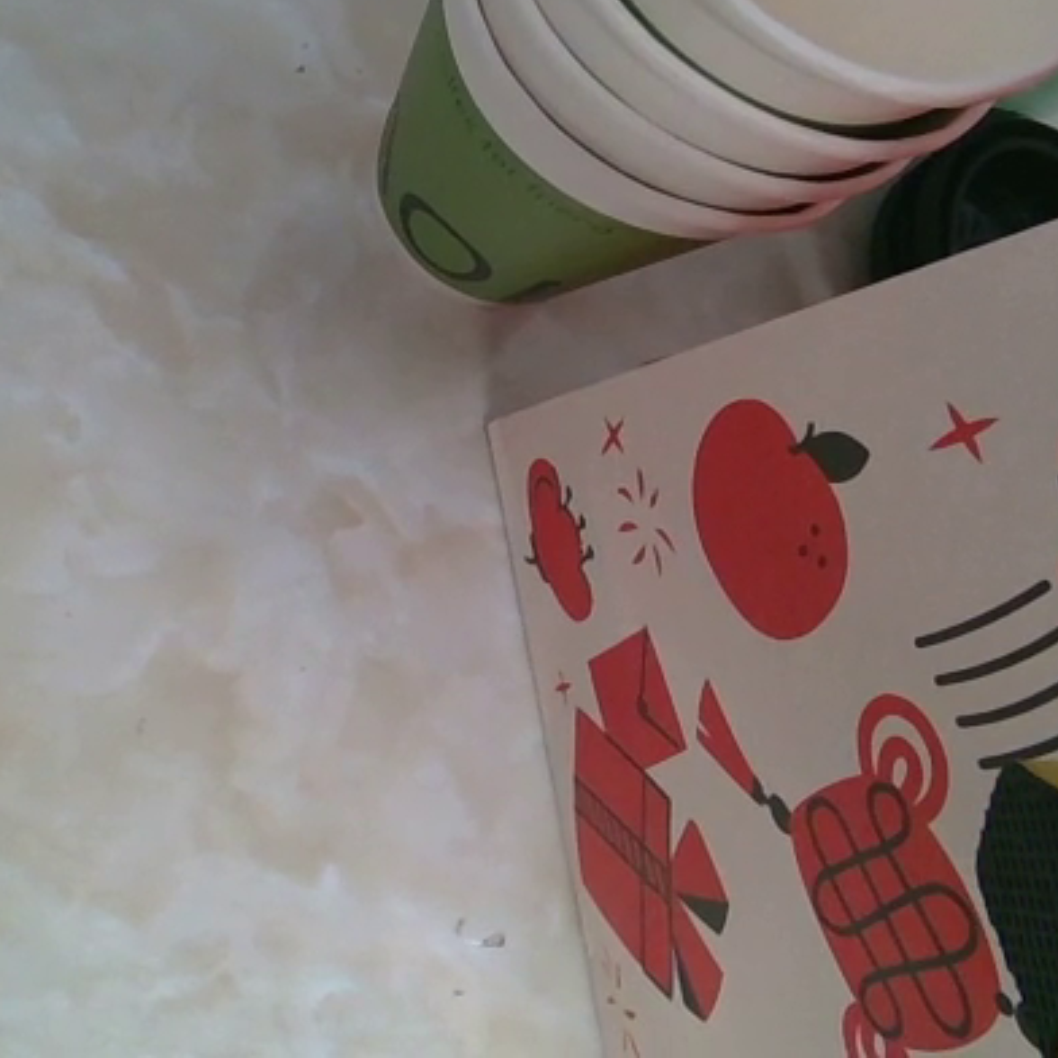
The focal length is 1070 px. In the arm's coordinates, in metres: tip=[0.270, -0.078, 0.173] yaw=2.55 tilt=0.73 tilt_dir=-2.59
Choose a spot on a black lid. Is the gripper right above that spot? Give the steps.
Black lid: pixel (1016, 174)
Going straight down, the gripper lands at: (212, 692)
Error right in the image ≈ 0.220 m
Error up in the image ≈ 0.148 m
Image right, in the arm's axes = (cos(yaw), sin(yaw)) = (cos(2.55), sin(2.55)) = (-0.830, 0.558)
Image up, in the arm's axes = (-sin(yaw), cos(yaw)) = (-0.558, -0.830)
Move = error right × image right + error up × image up = 0.220 × (-0.830, 0.558) + 0.148 × (-0.558, -0.830) = (-0.265, 0.000) m
Goal = tip + move = (0.270, -0.078) + (-0.265, 0.000) = (0.005, -0.078) m
Distance to move = √((-0.265)² + 0.000²) = 0.265 m
Lined up (within 0.02 m)? 0.265 ≥ 0.02, so no
